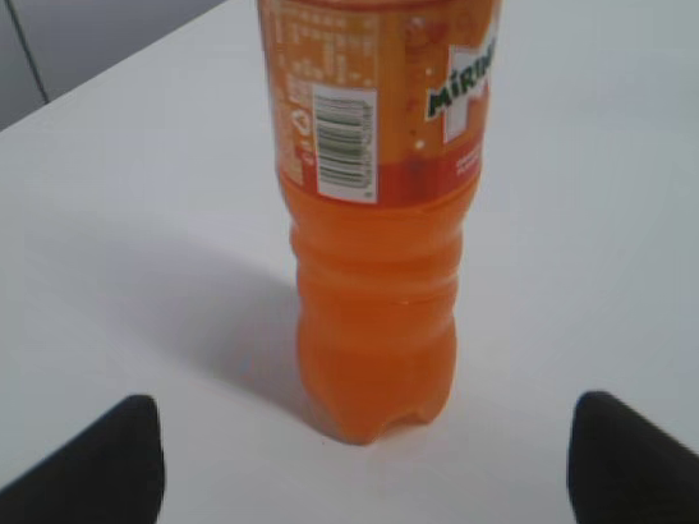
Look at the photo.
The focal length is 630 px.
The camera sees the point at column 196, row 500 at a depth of 21.9 centimeters.
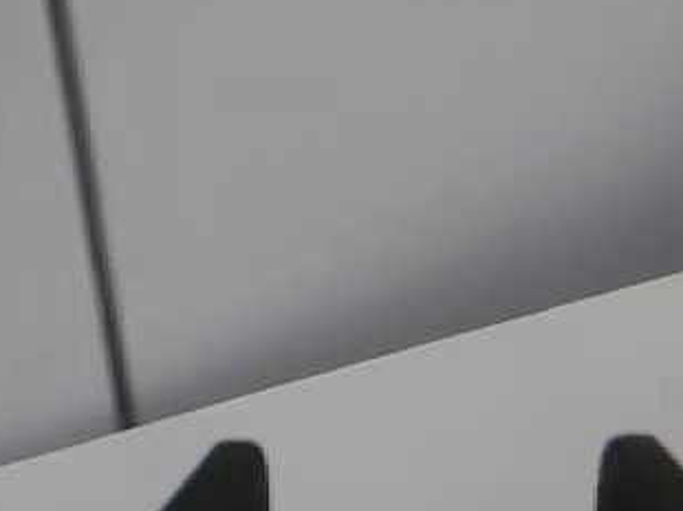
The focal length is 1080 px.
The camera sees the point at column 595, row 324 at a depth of 53.0 centimeters.
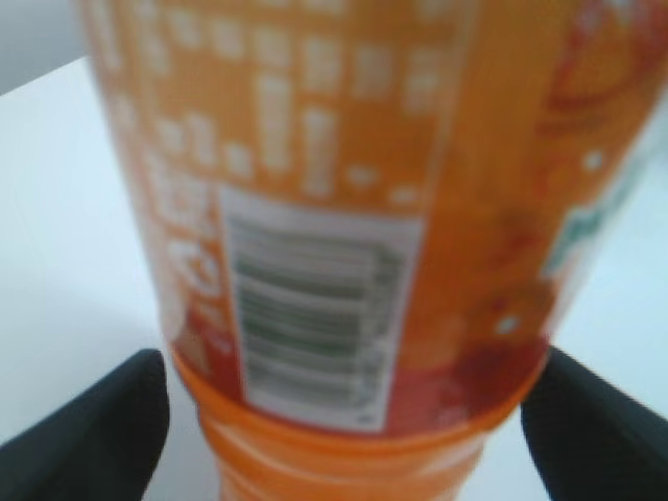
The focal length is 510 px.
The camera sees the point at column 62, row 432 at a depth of 8.3 centimeters.
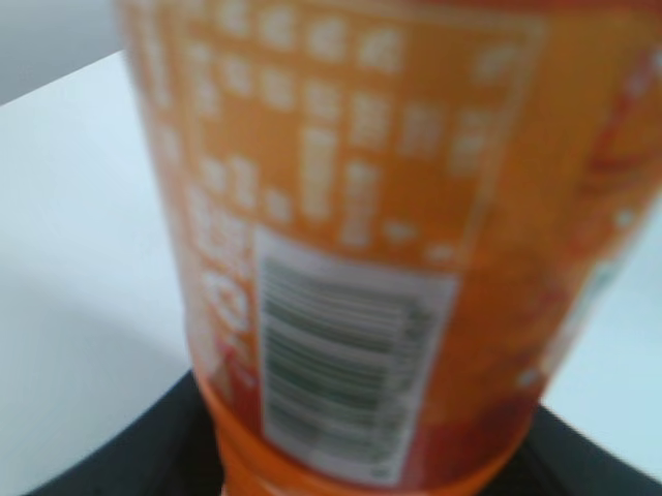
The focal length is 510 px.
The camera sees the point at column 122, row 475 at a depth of 7.0 centimeters.
